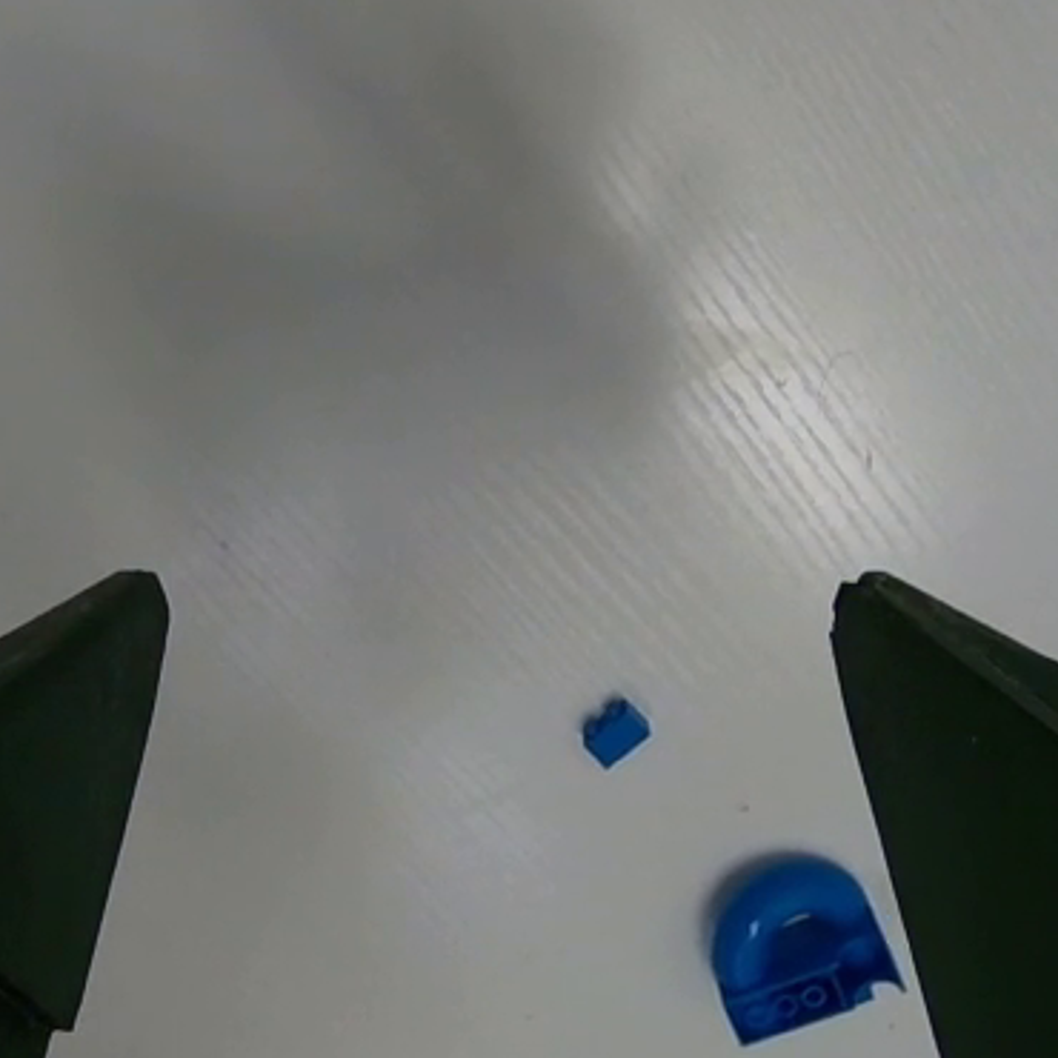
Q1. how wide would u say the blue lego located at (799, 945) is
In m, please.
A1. 0.047

